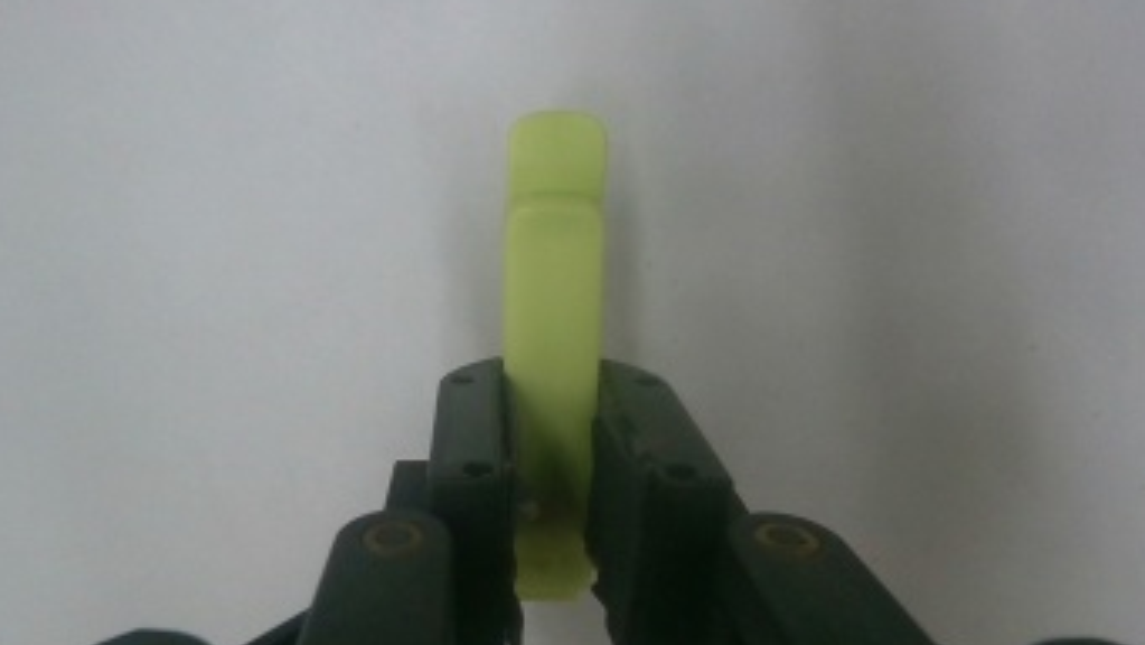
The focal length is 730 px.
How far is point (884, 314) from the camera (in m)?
0.12
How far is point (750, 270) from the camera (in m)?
0.12
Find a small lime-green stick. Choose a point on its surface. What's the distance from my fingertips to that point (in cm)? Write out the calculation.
Where the fingertips would meet: pixel (533, 428), depth ≈ 11.2 cm
Small lime-green stick: pixel (559, 139), depth ≈ 8.3 cm
Ahead = object depth - fingertip depth = 8.3 - 11.2 = -2.9 cm
Right of the fingertips ≈ 0.1 cm
Down from the fingertips ≈ -3.5 cm
Total distance = √(ahead² + right² + down²) = √((-2.9)² + 0.1² + (-3.5)²) = 4.5 cm
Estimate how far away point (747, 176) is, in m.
0.12
